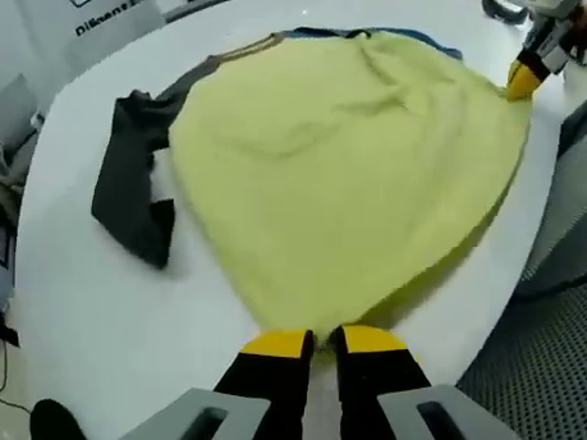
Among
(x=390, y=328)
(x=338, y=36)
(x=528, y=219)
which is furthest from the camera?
(x=338, y=36)

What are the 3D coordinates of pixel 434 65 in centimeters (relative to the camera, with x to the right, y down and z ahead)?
(16.1, -17.6, 24.5)

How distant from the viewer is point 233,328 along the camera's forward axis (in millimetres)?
145

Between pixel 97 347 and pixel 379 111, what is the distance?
1.002 ft

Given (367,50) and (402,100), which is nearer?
(402,100)

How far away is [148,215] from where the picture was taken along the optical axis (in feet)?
0.579

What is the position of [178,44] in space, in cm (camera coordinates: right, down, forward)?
(-28.4, -41.3, 50.7)

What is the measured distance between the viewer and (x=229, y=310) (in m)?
0.151

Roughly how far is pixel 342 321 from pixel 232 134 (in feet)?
0.598

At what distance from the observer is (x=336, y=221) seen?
0.166m

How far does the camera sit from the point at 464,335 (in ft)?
0.399

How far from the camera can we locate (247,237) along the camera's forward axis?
0.171 meters

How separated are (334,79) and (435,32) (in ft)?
1.042

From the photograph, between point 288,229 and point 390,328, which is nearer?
point 390,328

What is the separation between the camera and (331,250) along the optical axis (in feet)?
0.511

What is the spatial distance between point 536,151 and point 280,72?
309 millimetres

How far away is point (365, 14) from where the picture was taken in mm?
457

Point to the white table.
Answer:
[151, 308]
